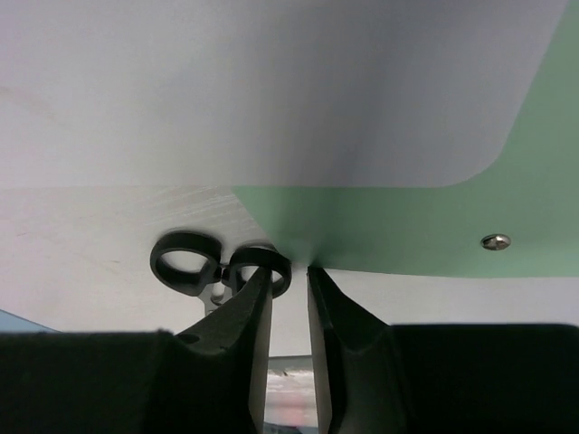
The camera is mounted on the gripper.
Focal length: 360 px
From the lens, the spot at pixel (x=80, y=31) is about 0.07 metres away.
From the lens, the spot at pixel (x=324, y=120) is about 0.08 metres away.
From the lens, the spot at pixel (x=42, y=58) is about 0.07 metres away.
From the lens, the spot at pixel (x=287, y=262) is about 0.14 metres away.
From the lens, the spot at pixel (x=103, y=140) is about 0.09 metres away.
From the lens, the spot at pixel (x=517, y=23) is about 0.06 metres away.
